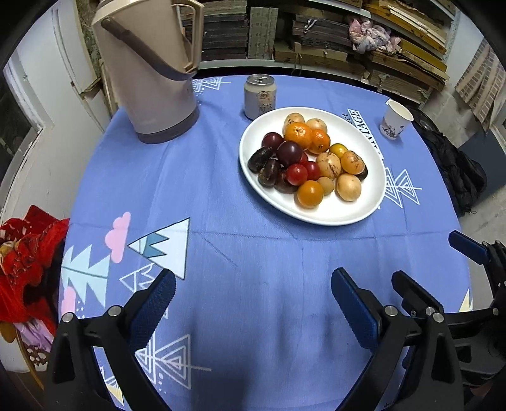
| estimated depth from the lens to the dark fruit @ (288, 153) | 10 in. |
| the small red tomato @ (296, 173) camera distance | 10 in. |
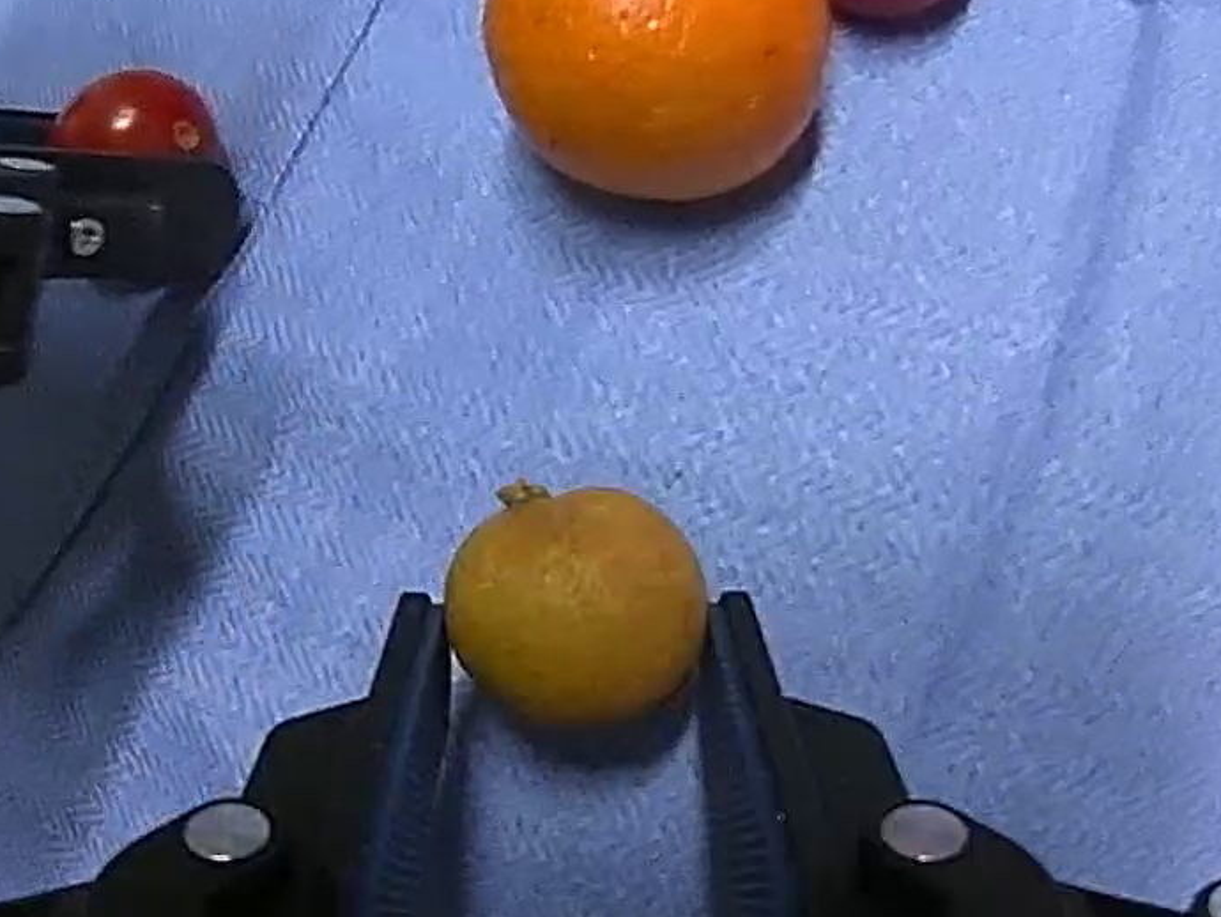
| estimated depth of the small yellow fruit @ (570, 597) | 4 in. |
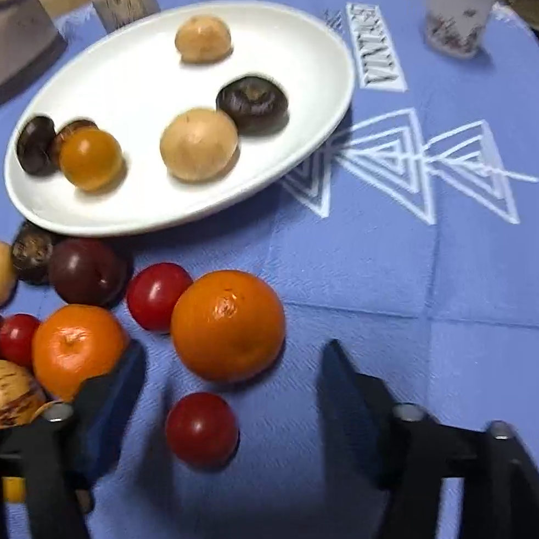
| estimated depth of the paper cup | 7 in. |
